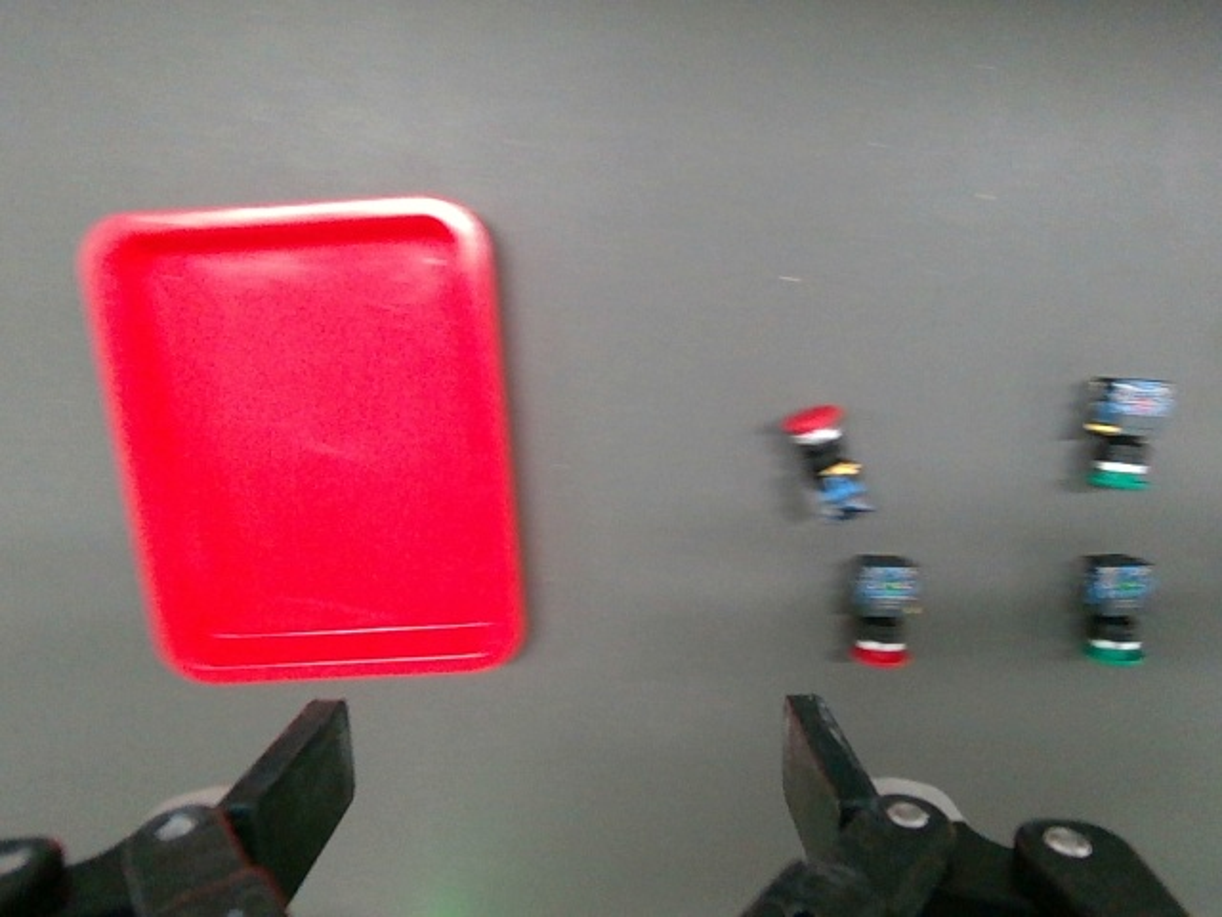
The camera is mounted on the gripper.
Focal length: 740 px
From this photo, how wide is the red tray at (298, 358)? about 27.3 centimeters
